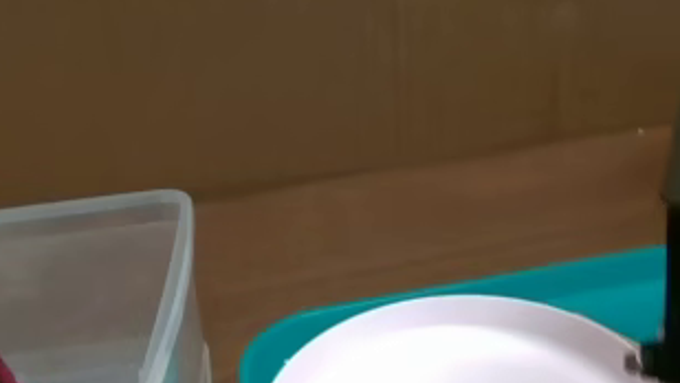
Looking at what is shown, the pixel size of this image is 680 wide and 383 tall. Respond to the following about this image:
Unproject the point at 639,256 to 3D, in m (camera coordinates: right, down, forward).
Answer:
(0.182, 0.040, 0.433)

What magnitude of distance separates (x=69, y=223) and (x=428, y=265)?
0.764 feet

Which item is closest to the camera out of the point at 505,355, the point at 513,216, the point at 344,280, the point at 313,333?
the point at 505,355

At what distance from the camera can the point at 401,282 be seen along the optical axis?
1.521 feet

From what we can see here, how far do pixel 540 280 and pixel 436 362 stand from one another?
0.094 meters

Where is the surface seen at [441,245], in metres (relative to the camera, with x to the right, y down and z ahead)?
(0.071, 0.039, 0.505)

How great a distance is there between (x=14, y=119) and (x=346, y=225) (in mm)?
276

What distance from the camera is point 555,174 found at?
596mm

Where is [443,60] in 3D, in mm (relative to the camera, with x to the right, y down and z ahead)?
(86, -107, 611)

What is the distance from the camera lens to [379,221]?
552 millimetres

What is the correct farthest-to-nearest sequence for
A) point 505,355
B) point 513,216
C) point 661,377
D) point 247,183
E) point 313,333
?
point 247,183 > point 513,216 > point 313,333 > point 505,355 > point 661,377

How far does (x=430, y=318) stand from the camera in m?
0.392

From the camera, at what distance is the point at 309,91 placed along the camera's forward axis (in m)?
0.602

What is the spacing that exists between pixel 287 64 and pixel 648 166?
306 millimetres

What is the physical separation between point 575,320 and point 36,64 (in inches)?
17.16

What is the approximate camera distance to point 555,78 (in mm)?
635

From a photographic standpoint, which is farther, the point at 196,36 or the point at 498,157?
the point at 498,157

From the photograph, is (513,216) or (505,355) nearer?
(505,355)

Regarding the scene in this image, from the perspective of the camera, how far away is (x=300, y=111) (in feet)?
1.990

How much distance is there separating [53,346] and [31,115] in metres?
0.246

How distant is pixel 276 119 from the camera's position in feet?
1.991

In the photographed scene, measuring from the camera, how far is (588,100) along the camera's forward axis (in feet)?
2.131

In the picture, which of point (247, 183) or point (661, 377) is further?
point (247, 183)
